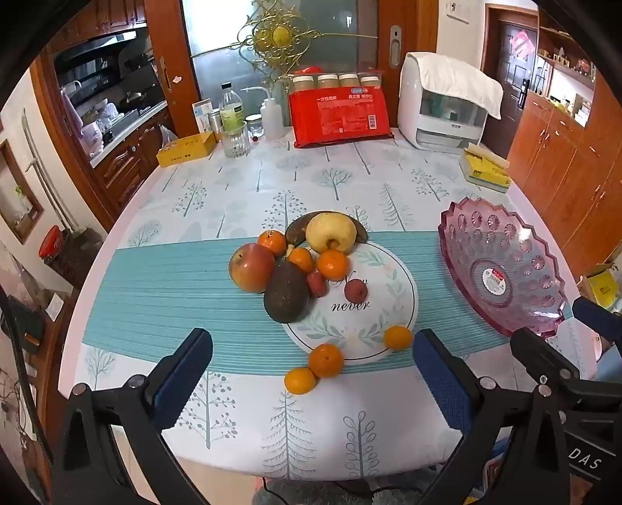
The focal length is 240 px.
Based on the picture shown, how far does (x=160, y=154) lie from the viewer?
1.913ft

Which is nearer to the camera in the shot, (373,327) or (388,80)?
(373,327)

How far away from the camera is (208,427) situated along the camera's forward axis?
0.732 feet

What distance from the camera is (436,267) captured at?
346 millimetres

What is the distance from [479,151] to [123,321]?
855 mm

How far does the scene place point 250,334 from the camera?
299 mm

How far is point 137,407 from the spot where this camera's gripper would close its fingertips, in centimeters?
9.7

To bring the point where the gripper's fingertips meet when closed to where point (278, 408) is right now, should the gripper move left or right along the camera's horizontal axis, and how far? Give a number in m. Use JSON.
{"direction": "left", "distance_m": 0.035}

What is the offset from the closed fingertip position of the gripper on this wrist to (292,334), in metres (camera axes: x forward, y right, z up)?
(0.167, -0.021, -0.057)

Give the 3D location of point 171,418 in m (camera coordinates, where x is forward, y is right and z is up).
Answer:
(0.063, -0.051, -0.058)

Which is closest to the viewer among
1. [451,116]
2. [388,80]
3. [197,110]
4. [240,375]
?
[240,375]

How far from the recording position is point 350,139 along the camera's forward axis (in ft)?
2.03

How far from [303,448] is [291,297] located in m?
0.18

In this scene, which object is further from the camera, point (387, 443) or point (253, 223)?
point (253, 223)

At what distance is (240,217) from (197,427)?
362mm

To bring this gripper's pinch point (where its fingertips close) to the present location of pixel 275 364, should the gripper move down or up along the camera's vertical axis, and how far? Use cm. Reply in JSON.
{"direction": "down", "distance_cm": 9.0}

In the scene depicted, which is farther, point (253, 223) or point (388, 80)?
point (388, 80)

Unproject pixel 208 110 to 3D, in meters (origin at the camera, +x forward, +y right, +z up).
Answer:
(0.618, -0.333, 0.503)

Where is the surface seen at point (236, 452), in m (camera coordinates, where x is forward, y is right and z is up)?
(0.206, -0.086, -0.222)

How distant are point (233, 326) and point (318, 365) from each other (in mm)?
133

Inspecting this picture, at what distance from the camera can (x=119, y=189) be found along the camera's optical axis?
1.09 m

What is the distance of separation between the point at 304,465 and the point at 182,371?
0.22 metres

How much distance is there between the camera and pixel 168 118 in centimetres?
148.6

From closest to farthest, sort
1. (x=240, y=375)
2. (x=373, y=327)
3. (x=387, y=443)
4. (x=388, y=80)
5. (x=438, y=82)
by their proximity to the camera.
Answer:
(x=387, y=443), (x=240, y=375), (x=373, y=327), (x=438, y=82), (x=388, y=80)

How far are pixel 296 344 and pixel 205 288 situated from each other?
0.17 m

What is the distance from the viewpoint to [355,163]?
53.1 cm

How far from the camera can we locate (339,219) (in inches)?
13.06
